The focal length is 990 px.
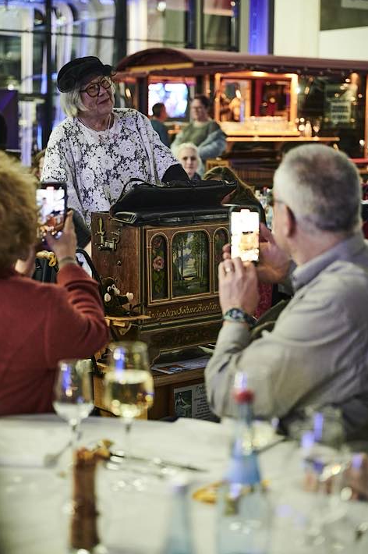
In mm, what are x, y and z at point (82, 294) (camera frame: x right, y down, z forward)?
(-281, 48, 2741)

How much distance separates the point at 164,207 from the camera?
397cm

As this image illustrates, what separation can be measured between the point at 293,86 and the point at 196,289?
1098 cm

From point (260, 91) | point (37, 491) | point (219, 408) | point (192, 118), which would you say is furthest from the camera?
point (260, 91)

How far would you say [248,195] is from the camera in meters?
5.36

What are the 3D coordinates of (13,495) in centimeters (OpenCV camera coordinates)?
(-34, 44, 199)

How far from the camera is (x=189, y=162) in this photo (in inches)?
319

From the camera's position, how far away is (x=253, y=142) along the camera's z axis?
13.6 meters

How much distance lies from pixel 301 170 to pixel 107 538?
1078 mm

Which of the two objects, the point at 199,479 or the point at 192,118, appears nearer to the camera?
the point at 199,479

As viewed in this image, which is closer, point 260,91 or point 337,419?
point 337,419

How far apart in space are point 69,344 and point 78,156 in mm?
2172

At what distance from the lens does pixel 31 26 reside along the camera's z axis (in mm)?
15814

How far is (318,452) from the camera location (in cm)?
167

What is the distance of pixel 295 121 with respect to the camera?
14617 millimetres

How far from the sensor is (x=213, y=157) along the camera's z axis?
456 inches

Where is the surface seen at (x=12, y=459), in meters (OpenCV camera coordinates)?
(-0.38, 0.40, 2.18)

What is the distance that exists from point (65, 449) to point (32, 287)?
471mm

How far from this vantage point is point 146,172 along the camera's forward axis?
469 cm

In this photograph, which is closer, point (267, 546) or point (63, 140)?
point (267, 546)

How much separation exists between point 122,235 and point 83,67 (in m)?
1.01

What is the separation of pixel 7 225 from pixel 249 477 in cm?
118

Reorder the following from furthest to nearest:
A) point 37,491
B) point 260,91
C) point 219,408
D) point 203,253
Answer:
point 260,91
point 203,253
point 219,408
point 37,491
